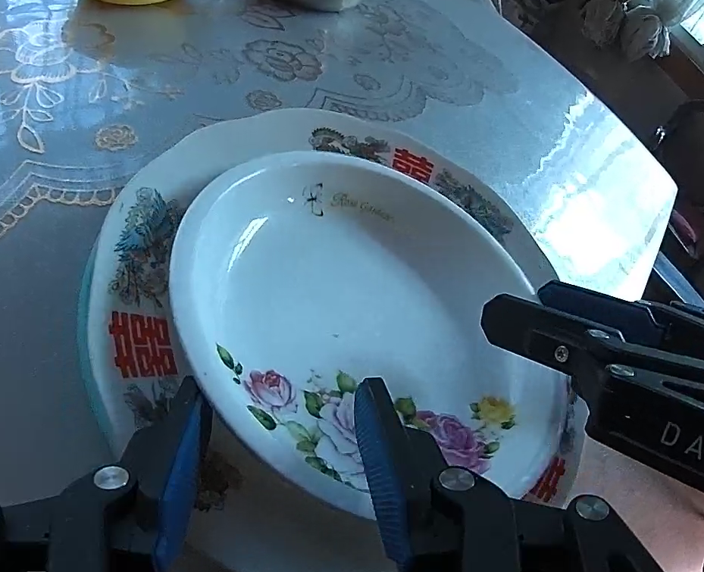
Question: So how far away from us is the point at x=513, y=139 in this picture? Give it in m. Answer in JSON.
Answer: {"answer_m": 0.363}

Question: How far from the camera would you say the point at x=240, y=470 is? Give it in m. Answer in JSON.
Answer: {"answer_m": 0.115}

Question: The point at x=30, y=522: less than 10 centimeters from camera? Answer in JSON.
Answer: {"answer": true}

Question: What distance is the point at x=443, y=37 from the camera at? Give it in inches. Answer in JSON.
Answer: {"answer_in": 17.2}

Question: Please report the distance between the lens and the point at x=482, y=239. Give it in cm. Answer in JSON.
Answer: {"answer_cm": 19.7}

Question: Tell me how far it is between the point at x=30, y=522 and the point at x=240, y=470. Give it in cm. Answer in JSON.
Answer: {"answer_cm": 6.1}

